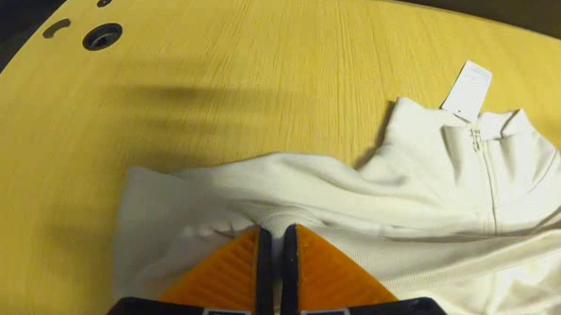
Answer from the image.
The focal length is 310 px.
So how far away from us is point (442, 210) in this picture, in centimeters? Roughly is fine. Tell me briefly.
From the viewpoint of this photo, point (442, 210) is 21 cm away.
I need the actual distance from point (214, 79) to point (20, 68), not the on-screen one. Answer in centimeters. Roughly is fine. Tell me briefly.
The actual distance between point (214, 79) and point (20, 68) is close to 28 cm.
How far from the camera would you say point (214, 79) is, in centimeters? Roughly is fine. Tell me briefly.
From the viewpoint of this photo, point (214, 79) is 28 cm away.
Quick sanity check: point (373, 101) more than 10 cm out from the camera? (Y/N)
Y
